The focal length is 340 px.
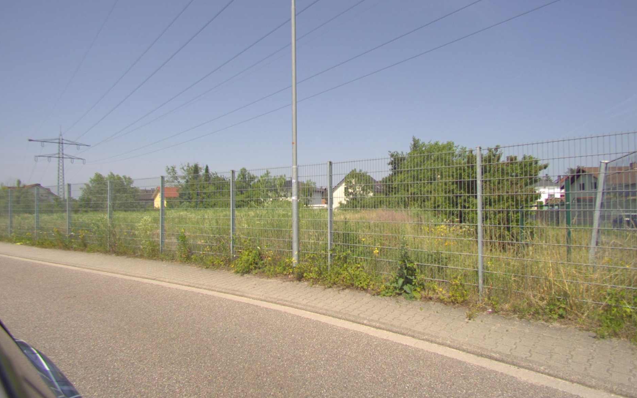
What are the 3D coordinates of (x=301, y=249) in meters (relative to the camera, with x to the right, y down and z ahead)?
(-0.42, 1.25, 8.63)

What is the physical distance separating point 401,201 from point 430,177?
10.7 ft

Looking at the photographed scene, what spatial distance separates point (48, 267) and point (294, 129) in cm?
673

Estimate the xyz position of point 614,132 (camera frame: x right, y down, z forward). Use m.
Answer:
(3.14, -0.68, 3.63)

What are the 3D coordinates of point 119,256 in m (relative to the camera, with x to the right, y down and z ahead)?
(-5.34, 1.51, 9.12)

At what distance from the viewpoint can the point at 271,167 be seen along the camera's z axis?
695 centimetres

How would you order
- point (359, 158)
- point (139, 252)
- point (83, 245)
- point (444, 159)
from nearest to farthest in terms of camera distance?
point (359, 158) < point (139, 252) < point (83, 245) < point (444, 159)

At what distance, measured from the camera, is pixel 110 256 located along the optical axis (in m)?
9.28

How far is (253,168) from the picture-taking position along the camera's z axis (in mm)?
7161

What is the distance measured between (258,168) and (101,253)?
244 inches

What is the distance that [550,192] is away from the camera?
4098 mm

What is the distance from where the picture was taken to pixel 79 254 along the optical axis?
31.7 ft

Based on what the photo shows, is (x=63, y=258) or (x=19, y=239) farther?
(x=19, y=239)

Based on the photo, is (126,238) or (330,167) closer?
(330,167)

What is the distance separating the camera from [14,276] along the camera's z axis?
23.2 ft

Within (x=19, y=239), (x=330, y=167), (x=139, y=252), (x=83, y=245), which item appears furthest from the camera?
(x=19, y=239)

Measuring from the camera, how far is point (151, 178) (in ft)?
29.3

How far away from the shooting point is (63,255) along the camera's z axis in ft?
31.1

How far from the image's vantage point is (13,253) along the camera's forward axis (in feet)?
33.8

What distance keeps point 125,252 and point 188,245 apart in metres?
2.23

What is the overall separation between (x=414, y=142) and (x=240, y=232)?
42.7 m

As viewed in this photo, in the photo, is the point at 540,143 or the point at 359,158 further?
the point at 359,158

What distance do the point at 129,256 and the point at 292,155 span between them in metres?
5.79
